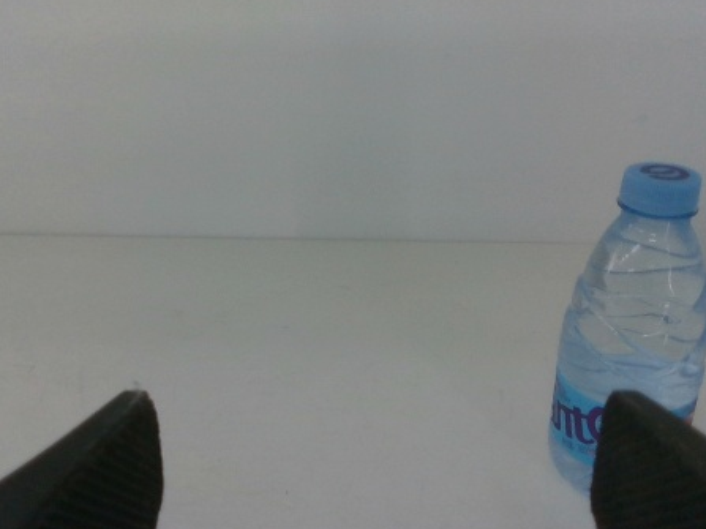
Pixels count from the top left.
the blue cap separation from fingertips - 22.0 cm.
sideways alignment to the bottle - Right 11.8 cm.
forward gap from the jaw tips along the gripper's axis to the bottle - 17.5 cm.
